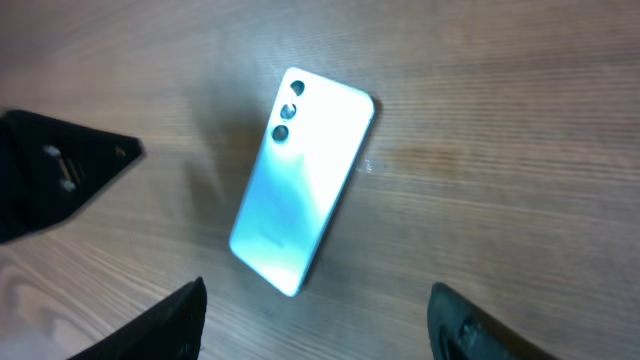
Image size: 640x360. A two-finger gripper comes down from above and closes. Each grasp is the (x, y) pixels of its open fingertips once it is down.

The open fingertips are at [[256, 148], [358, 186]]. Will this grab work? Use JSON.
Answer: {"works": true}

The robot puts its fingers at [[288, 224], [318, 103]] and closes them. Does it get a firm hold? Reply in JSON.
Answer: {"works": false, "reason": "too_narrow"}

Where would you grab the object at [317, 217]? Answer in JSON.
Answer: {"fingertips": [[252, 157], [350, 212]]}

